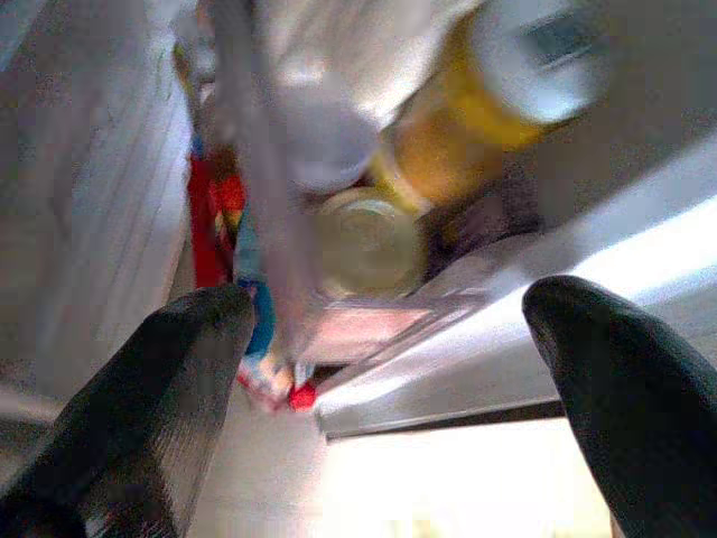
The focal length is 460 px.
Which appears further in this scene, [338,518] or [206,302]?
[338,518]

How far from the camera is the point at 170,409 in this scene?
0.203 ft

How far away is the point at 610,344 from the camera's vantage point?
7.3 cm

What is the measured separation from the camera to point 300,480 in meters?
0.748

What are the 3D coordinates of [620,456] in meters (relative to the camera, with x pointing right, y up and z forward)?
(0.041, -0.030, 0.072)

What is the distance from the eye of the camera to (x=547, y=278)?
9.9 cm

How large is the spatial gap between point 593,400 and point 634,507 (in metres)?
0.016

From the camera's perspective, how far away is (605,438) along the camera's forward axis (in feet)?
0.246

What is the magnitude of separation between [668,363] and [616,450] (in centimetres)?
1.8

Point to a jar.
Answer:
[359, 242]

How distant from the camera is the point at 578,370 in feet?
0.273

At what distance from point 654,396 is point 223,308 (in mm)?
71

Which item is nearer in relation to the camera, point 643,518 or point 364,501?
point 643,518

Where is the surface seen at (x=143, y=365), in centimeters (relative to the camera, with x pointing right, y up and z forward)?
(-3.1, -1.4, 6.5)

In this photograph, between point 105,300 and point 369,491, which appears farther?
point 369,491

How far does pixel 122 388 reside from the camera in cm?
6.2

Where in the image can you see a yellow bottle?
(471, 122)

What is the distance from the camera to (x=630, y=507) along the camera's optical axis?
71mm
